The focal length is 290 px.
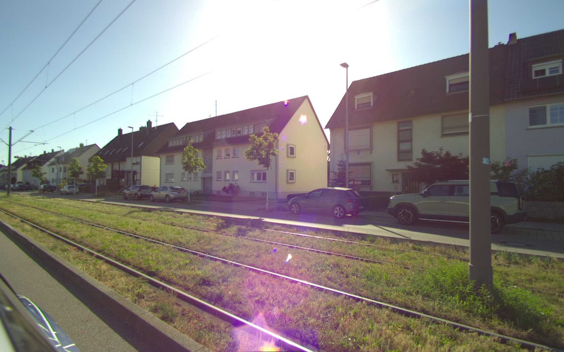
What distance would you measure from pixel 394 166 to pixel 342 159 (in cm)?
439

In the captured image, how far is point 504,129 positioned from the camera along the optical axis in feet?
58.1

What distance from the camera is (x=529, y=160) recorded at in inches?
665

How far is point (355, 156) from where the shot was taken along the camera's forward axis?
78.8ft

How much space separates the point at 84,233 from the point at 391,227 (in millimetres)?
10813

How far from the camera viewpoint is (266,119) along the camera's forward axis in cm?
3168

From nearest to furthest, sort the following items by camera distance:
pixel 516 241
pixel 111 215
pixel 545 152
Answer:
pixel 516 241
pixel 111 215
pixel 545 152

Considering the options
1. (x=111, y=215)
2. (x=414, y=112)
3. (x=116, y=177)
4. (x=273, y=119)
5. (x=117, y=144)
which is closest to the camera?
(x=111, y=215)

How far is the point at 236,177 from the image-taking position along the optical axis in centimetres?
3403

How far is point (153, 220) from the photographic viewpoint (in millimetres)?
13003

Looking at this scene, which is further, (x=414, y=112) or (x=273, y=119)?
(x=273, y=119)

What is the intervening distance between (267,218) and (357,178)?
1162 cm

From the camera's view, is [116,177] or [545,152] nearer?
[545,152]

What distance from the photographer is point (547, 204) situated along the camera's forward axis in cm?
1196

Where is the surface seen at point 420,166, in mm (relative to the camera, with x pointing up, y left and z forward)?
(493, -8831, 18077)

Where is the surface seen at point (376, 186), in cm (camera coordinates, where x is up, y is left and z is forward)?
(-84, -768, 2280)

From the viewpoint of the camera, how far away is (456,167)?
1631 cm

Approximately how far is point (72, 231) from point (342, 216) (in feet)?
35.1

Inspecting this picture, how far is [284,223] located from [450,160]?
36.8 ft

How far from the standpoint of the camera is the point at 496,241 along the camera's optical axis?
8670 mm

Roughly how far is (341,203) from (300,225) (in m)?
3.28

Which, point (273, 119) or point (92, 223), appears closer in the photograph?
point (92, 223)

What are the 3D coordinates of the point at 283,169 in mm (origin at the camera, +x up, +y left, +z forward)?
(560, -653, 30357)
